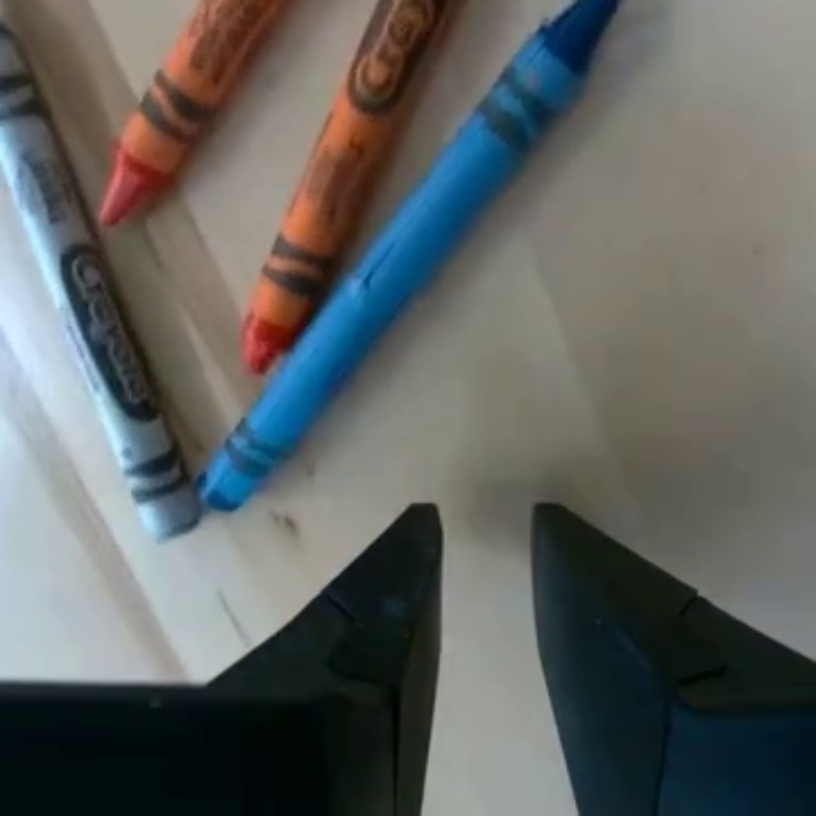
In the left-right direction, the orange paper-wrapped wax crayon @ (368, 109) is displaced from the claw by 0.018 meters to the left.
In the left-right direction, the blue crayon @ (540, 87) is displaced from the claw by 0.004 meters to the right.
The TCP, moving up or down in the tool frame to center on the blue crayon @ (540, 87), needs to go 0.062 meters up.
